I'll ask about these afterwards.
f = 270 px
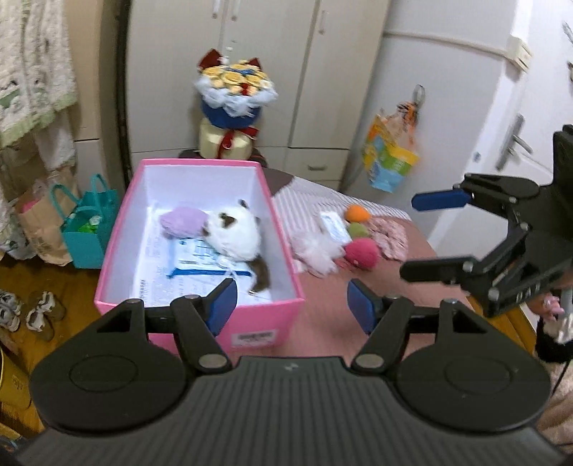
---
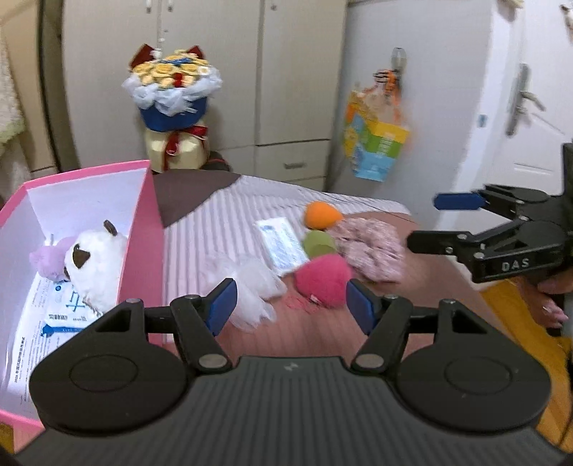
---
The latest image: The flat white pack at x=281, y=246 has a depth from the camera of 31.1 centimetres.
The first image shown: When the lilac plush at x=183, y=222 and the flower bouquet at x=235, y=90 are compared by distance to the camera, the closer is the lilac plush.
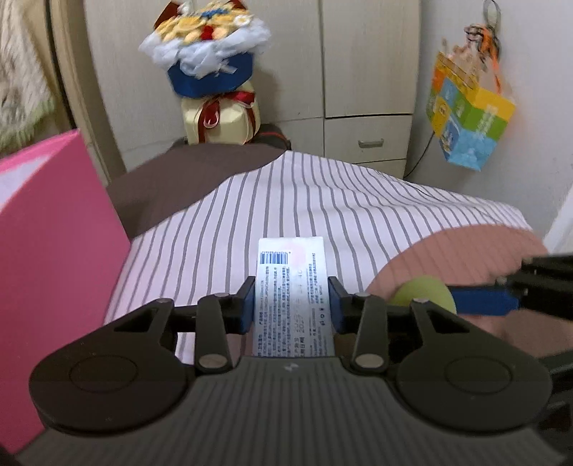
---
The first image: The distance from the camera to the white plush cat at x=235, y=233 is 35.8 centimetres.
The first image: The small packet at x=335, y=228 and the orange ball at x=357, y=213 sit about 8.0 centimetres from each other.
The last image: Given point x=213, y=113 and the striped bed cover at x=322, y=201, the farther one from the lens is point x=213, y=113.
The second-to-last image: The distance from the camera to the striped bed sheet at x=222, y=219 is 37.0 centimetres.
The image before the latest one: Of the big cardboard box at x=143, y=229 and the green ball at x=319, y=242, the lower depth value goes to the big cardboard box.
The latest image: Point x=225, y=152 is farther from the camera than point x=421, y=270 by 17.5 centimetres.
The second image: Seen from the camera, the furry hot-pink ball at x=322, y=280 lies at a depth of 26.6 centimetres.
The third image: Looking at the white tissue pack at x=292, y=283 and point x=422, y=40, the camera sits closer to the white tissue pack at x=292, y=283.
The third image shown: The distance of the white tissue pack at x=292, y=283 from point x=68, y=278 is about 13.8 centimetres.
